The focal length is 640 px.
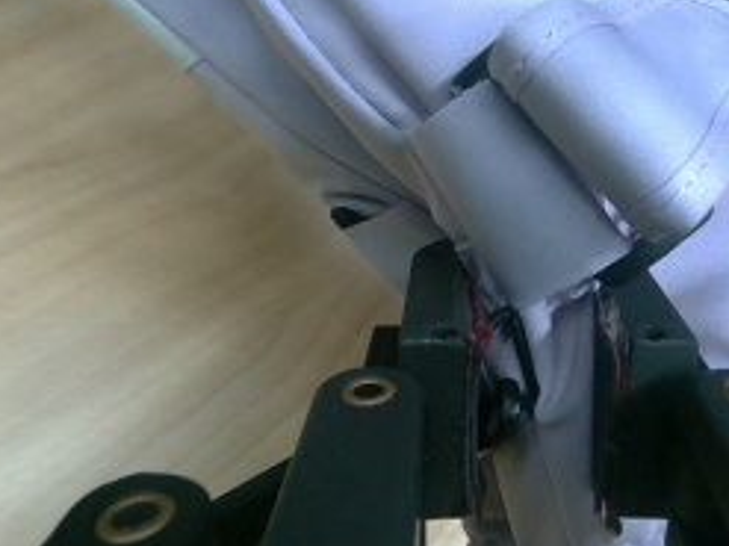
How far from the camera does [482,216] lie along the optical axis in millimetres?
84

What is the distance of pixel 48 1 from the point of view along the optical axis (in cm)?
24.9

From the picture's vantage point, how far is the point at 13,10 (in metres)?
0.245

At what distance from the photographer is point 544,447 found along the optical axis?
0.085 meters

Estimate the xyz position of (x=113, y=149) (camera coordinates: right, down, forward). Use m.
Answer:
(-0.082, -0.041, 0.225)

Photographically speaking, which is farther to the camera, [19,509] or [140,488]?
[19,509]

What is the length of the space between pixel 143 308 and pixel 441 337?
0.474 feet

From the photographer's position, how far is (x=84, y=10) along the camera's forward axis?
24.9 cm

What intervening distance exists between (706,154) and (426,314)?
4.1 centimetres

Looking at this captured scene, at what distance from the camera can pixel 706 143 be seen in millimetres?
76

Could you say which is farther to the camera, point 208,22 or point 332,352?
point 332,352

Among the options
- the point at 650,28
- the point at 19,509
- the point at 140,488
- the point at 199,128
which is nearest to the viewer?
the point at 140,488

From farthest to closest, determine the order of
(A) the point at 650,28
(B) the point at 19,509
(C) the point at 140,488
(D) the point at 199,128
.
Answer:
(D) the point at 199,128, (B) the point at 19,509, (A) the point at 650,28, (C) the point at 140,488

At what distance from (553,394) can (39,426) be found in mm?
152

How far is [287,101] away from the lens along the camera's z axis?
0.102 m

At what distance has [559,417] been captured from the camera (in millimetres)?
85

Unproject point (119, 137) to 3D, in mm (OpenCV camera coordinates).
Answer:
(-81, -46, 227)

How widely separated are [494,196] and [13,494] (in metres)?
0.157

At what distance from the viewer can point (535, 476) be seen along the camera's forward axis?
87 millimetres

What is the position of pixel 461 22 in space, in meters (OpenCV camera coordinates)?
(0.014, -0.035, 0.087)

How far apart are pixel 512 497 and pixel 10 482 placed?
144 millimetres

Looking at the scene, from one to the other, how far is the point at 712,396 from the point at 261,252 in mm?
166

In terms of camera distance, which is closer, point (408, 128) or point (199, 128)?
point (408, 128)
